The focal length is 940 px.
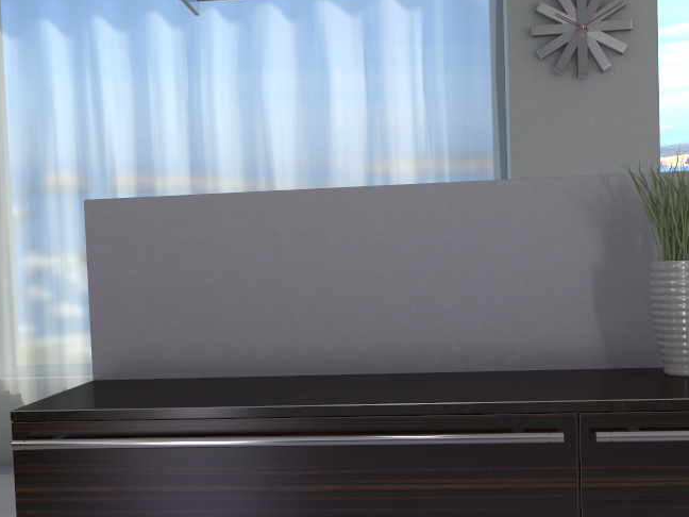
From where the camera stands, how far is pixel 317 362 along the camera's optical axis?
2.26m

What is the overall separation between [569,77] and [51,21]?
288 cm

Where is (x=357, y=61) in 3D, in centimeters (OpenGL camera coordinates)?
(7, 106, -517)

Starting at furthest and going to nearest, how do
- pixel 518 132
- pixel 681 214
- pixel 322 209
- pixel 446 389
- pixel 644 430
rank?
1. pixel 518 132
2. pixel 322 209
3. pixel 681 214
4. pixel 446 389
5. pixel 644 430

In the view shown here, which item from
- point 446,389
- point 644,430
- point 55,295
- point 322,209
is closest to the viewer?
point 644,430

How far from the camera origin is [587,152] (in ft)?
16.5

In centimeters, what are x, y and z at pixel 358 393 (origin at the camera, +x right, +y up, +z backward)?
(3, -28, -193)

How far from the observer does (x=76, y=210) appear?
5.30 m

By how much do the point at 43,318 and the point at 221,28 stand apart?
1933mm

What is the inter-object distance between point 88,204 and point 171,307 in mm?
327

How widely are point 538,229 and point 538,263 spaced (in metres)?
0.08

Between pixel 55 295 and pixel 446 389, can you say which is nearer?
pixel 446 389

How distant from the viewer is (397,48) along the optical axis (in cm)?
520

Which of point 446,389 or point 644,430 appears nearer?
point 644,430

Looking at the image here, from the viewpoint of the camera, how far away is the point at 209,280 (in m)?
2.28

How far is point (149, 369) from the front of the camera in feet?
7.52

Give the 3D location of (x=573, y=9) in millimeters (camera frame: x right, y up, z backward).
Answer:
(1174, 1276, -4977)

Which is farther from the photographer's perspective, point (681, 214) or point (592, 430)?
point (681, 214)

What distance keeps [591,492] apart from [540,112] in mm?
3559

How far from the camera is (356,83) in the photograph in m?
5.18

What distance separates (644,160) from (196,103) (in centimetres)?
243

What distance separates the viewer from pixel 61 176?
537cm

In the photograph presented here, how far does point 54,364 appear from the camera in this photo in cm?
538
